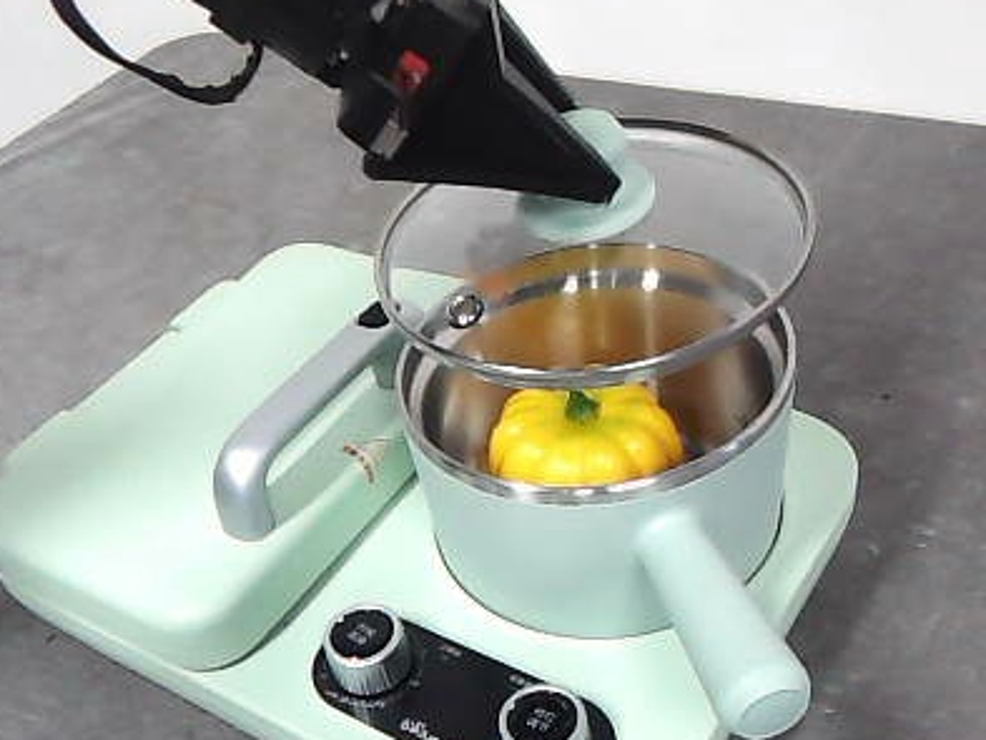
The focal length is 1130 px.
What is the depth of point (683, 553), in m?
0.40
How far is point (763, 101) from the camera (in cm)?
84.4
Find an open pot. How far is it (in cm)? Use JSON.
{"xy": [588, 558], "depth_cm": 42.4}
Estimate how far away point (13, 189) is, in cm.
95.4
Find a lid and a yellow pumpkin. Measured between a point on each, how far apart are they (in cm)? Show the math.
Lid: at (600, 214), depth ≈ 43.9 cm
Yellow pumpkin: at (588, 437), depth ≈ 46.8 cm
Gap in the image plane ≈ 8.4 cm
Depth gap = 46.8 − 43.9 = 2.9 cm
Distance = √(gap in the image plane² + depth gap²) = √(8.4² + 2.9²) = 8.9 cm
